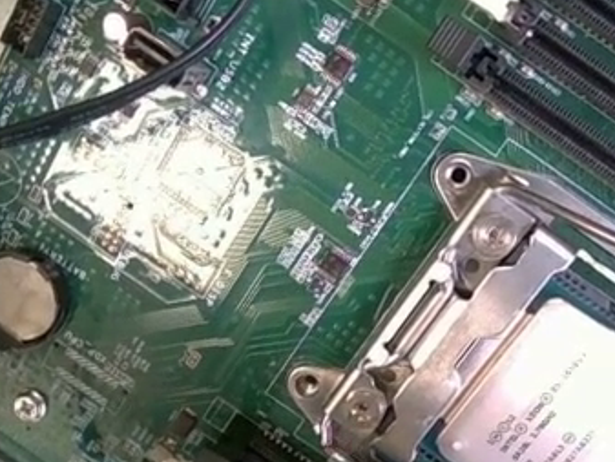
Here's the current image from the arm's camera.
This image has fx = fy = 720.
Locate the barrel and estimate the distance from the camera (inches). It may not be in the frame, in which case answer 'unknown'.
unknown
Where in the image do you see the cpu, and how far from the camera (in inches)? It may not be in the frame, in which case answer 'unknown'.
x=572, y=419, 5.6 in
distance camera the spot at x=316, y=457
6.3 in.
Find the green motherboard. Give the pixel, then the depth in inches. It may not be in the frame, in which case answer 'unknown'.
x=196, y=201, 6.2 in
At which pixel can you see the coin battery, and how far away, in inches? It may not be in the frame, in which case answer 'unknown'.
x=20, y=296, 6.5 in
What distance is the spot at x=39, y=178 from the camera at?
6.5 in.
